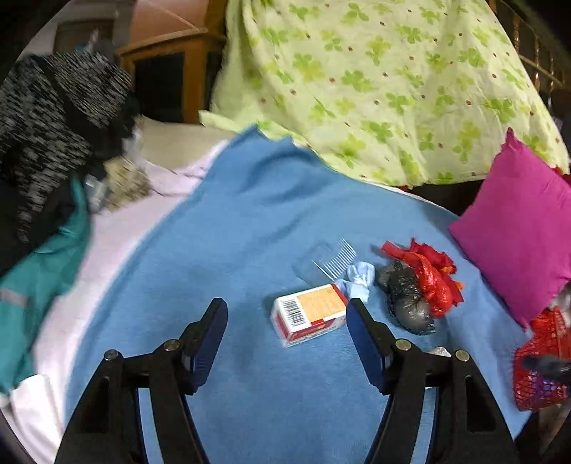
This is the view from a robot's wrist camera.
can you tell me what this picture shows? a two-fingered black gripper is reaching over a bed with a small red and white box, some bunched-up bits of cloth and a bright pink pillow on it.
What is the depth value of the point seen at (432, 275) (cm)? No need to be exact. 28 centimetres.
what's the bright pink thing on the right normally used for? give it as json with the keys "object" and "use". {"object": "pillow", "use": "resting your head or leaning on"}
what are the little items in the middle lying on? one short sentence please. they're lying on a blue cloth spread over a bed.
